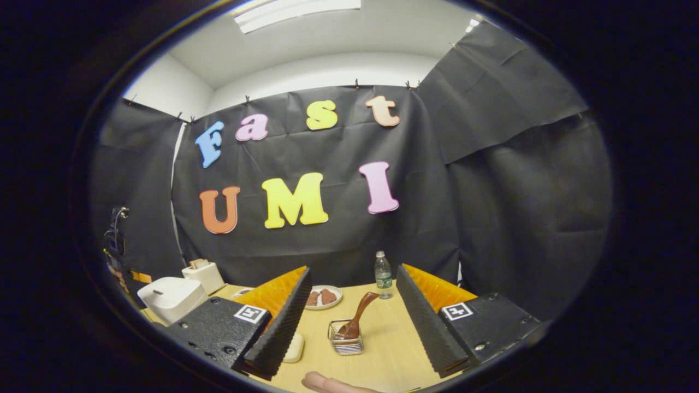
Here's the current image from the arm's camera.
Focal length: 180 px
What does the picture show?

A fisheye view shows a two-jawed gripper over a wooden table with several objects, in front of black curtains decorated with colorful letters.

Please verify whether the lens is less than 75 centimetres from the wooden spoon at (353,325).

yes

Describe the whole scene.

A light wooden table holds a bottle, a plate with brown items, a small clear container with a brown utensil in it, and white objects on the left. Black fabric hangs around the table, with large colorful letters on it. Two gripper jaws with orange and black parts reach in from the bottom corners, and a fingertip-like shape shows at the bottom edge.

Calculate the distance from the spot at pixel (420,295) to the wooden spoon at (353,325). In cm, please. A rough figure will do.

36 centimetres

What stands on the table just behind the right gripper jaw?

It is a clear plastic bottle with a green label.

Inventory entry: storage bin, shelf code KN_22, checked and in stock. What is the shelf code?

The shelf code is KN_22.

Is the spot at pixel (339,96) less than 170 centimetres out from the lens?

yes

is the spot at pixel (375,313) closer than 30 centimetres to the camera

no

